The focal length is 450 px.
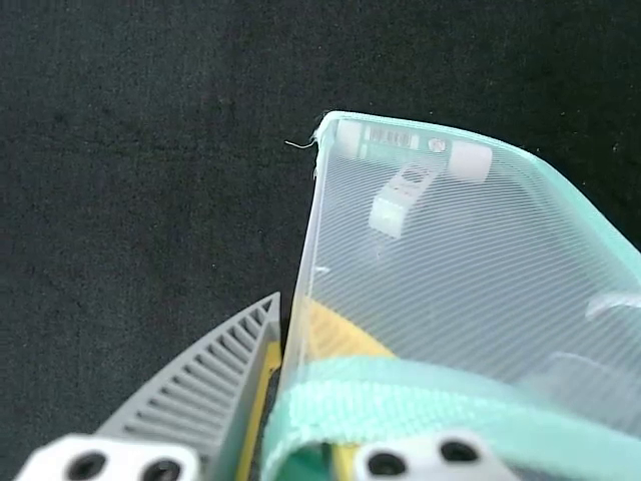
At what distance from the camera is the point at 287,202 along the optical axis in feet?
1.008

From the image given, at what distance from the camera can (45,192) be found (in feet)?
0.999

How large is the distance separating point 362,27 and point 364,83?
0.130 feet

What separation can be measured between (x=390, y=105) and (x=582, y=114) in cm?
13.4

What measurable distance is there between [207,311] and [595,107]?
0.300 m

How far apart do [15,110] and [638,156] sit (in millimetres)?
428

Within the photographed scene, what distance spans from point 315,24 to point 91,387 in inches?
11.21

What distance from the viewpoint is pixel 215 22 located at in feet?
1.038

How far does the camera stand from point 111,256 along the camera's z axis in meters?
0.302

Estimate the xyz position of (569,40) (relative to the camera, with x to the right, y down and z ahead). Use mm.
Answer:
(182, -136, 319)

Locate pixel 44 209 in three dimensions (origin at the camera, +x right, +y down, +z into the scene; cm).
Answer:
(-17.6, -1.7, 30.4)

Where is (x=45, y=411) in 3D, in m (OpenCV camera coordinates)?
(-0.170, 0.113, 0.294)

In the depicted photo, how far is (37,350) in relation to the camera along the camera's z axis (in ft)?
0.974

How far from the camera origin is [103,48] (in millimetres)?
313

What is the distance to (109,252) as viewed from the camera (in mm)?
302

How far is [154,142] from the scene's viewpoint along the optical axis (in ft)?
1.013

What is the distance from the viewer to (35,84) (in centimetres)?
31.1

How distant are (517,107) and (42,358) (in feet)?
1.177
